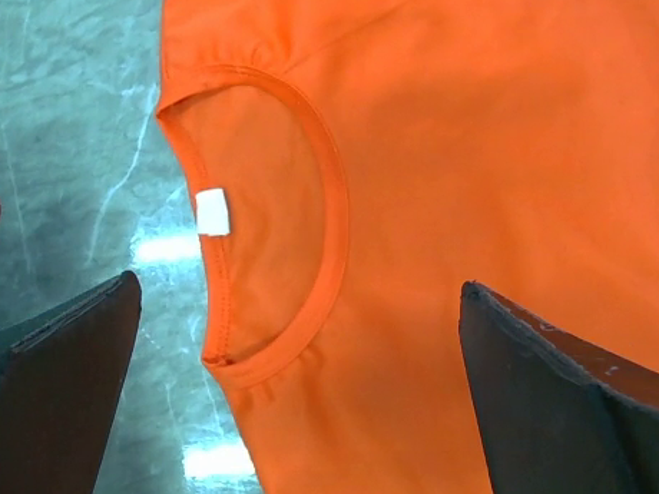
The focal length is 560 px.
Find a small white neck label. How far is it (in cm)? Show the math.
Location: (212, 215)
Endpoints: (209, 190), (214, 235)
Size in pixels = sqrt((214 - 209)^2 + (235 - 190)^2) = 45 px
Real size ≈ 2.6 cm
Distance from the camera = focal length * real size / size in pixels = 560 * 2.6 / 45 = 32.4 cm
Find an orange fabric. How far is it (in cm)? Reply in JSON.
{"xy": [439, 82], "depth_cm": 32.2}
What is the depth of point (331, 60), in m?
0.323
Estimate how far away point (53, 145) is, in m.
0.323
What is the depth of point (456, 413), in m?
0.305
